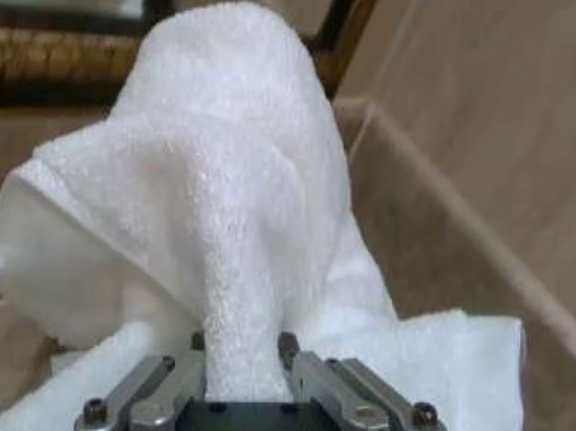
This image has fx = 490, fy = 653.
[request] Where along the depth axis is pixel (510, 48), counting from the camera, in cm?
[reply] 47 cm
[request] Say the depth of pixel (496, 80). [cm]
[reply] 48 cm
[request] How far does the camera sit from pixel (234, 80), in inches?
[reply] 9 in
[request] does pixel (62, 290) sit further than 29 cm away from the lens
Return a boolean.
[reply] False
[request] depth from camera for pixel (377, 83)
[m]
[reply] 0.54 m
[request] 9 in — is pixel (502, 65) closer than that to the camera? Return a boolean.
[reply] False
